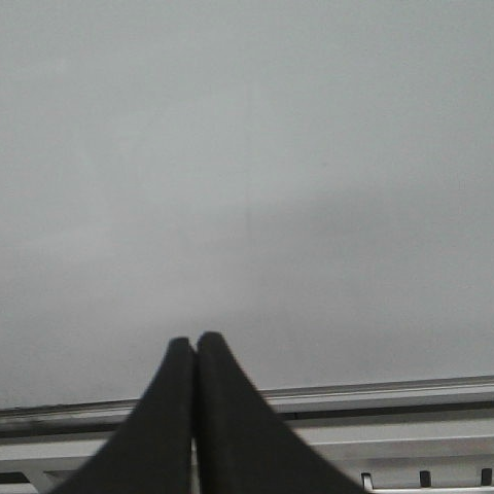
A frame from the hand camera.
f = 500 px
* **end-effector offset to the bare whiteboard at <195, 154>:** 0.0cm to the left, 2.5cm up and 12.9cm forward
